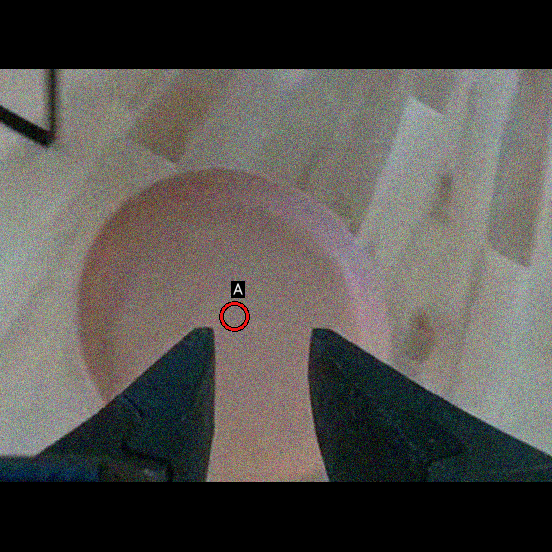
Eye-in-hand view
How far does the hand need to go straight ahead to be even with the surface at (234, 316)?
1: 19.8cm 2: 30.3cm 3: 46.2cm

1

